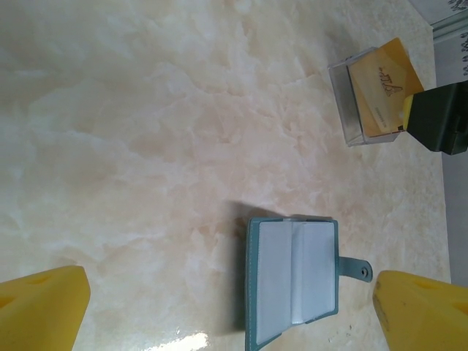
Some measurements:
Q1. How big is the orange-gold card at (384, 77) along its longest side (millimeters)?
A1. That's around 95 millimeters.

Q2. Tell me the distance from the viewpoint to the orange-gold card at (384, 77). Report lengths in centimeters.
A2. 32.0 centimeters.

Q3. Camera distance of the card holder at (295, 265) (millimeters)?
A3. About 273 millimeters from the camera.

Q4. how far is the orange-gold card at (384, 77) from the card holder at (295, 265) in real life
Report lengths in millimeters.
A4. They're about 230 millimeters apart.

